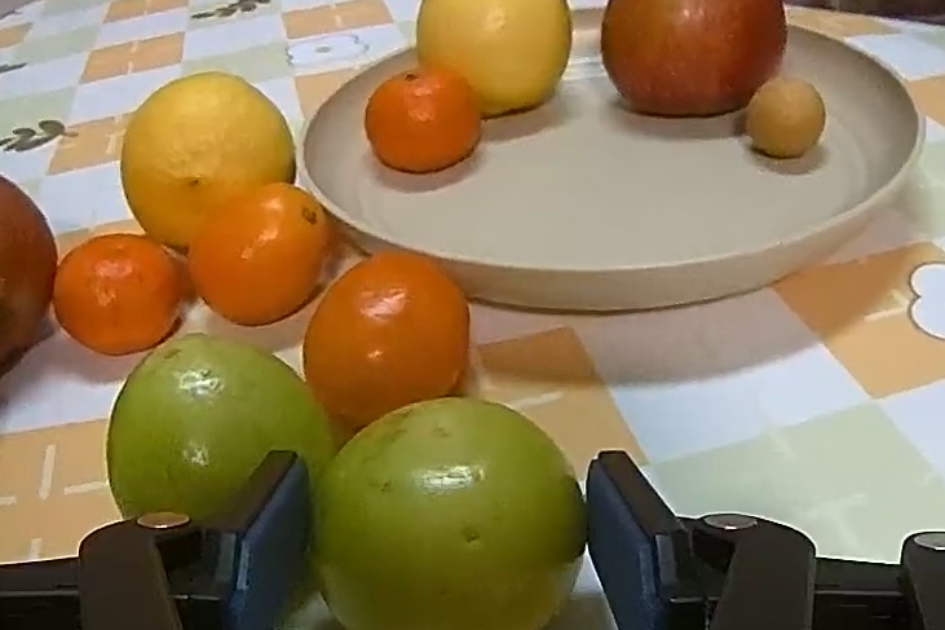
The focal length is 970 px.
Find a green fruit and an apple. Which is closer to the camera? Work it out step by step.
Green fruit: pixel (445, 515), depth ≈ 13.1 cm
Apple: pixel (697, 18), depth ≈ 30.6 cm
Compare the depths: 13.1 < 30.6
Closer to the camera: green fruit
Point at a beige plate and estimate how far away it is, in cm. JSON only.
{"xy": [590, 206], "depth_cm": 29.2}
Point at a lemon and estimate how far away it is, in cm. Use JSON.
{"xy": [495, 13], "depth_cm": 32.7}
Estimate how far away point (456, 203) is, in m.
0.303
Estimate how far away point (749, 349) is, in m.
0.230
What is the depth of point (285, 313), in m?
0.260
